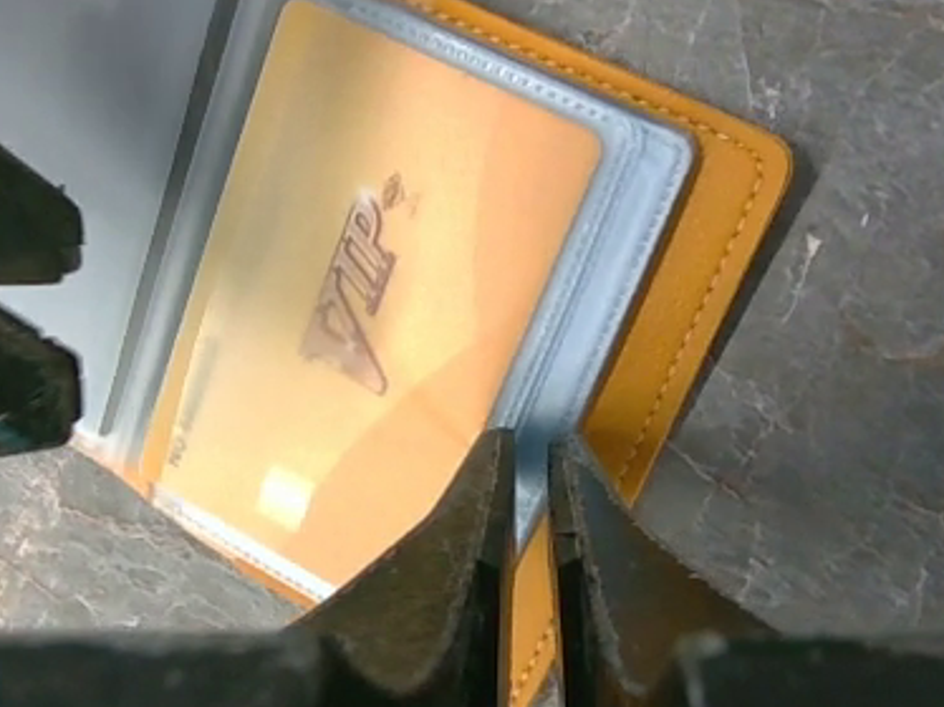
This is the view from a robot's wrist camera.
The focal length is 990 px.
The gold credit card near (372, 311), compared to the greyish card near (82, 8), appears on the right side in the image.
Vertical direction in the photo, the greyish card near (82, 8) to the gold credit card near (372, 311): down.
